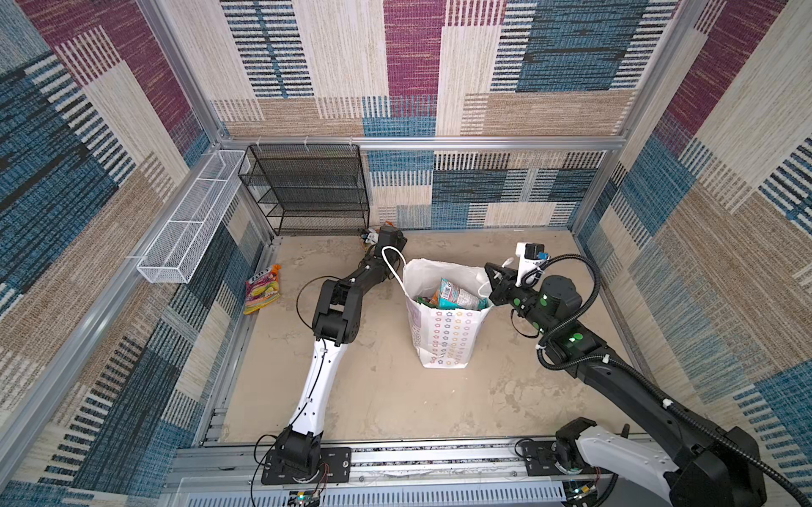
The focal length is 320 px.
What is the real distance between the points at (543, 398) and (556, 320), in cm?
37.2
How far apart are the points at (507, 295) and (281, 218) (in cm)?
86.5
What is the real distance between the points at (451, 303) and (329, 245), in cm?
59.3
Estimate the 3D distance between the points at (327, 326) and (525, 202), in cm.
87.2
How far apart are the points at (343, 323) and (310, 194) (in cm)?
62.3
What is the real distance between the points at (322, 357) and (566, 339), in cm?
48.7
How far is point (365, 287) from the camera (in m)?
0.798
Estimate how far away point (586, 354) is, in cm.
55.0
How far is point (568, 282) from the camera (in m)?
0.585
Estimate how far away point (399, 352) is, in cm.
92.9
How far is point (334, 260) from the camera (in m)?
1.158
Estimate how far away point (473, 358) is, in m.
0.910
